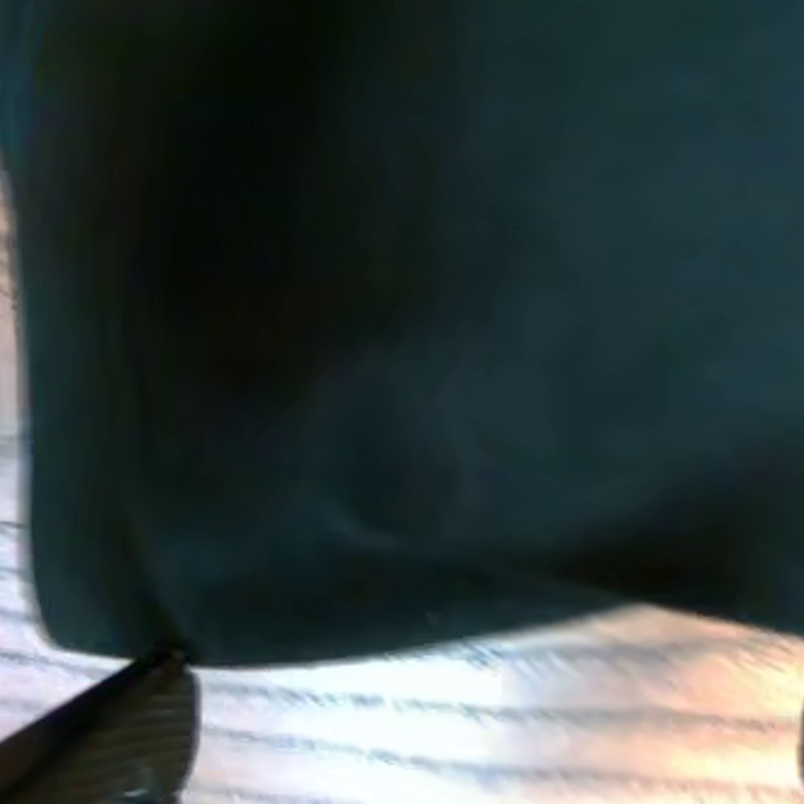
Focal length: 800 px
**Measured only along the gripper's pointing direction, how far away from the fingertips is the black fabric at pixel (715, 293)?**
1.0 inches

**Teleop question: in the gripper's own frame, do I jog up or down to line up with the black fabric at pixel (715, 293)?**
up

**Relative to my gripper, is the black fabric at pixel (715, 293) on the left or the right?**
right

